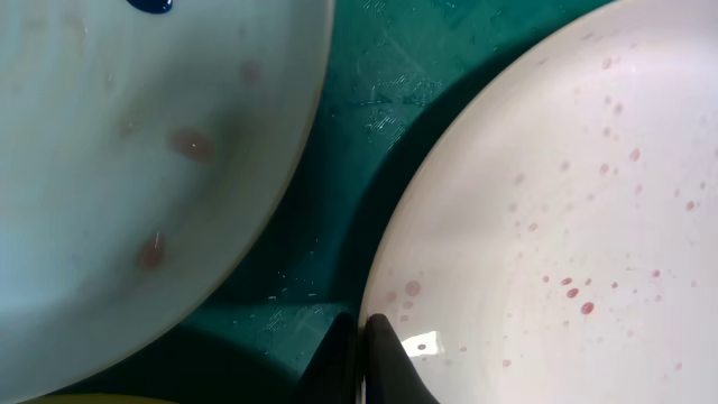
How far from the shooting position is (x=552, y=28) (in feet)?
0.332

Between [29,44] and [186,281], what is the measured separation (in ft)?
0.205

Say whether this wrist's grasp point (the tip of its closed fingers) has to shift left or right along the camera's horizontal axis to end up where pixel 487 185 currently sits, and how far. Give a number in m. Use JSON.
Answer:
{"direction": "right", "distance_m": 0.035}

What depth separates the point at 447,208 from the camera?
9.9 cm

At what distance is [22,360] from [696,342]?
0.205 metres

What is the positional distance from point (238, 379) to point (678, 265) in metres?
0.146

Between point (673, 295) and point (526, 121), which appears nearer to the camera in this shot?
point (526, 121)

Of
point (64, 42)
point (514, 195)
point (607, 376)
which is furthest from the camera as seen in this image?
point (607, 376)

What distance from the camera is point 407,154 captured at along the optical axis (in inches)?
3.95

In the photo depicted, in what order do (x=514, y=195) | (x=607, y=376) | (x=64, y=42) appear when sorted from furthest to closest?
(x=607, y=376), (x=514, y=195), (x=64, y=42)

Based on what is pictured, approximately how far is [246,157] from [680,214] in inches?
5.21

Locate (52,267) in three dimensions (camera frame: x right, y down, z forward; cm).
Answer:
(-7.9, 1.7, 9.2)

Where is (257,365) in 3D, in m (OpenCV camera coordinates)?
(-0.032, 0.049, 0.110)

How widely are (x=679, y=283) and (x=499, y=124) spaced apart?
3.45 inches

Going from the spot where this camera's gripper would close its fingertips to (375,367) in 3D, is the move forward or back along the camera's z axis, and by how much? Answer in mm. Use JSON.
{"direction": "back", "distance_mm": 29}

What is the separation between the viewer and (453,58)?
0.099 meters

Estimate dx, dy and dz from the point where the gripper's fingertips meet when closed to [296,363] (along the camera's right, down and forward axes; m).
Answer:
(-0.019, 0.015, 0.016)

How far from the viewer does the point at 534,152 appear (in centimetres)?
9.9

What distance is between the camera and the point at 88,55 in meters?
0.080

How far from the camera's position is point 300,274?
4.15 inches

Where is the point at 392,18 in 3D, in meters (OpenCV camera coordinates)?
(0.008, -0.048, 0.095)

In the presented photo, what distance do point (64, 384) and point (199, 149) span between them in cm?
6.1

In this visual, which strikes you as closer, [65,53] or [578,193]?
[65,53]

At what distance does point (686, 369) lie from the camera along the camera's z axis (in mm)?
130

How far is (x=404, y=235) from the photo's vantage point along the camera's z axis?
99 millimetres

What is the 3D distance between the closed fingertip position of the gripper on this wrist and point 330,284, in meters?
0.018

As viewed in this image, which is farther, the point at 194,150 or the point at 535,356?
the point at 535,356
